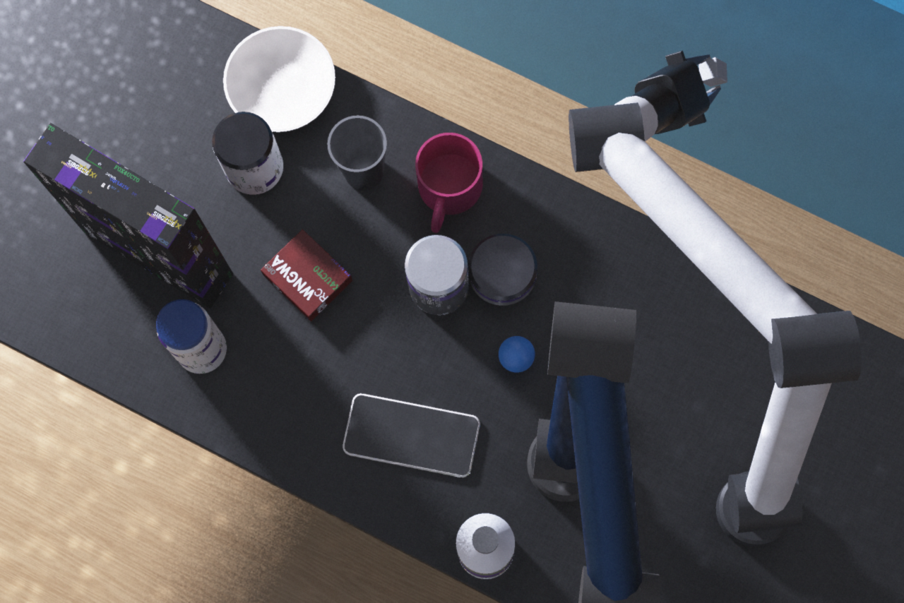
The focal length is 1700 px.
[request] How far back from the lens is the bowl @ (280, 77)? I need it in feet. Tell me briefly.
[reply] The z-distance from the camera to the bowl @ (280, 77) is 7.1 ft.
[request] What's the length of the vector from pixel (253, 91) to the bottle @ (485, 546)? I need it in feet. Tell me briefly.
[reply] The 3D distance between pixel (253, 91) and the bottle @ (485, 546) comes to 2.2 ft.
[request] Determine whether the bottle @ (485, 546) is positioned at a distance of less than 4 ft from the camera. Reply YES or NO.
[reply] NO
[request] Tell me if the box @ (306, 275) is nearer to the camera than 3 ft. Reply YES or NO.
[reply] NO
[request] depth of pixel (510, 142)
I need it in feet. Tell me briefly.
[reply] The camera sees pixel (510, 142) at a depth of 9.2 ft.
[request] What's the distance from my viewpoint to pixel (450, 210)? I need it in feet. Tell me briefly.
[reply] The distance between the lens and pixel (450, 210) is 6.9 ft.
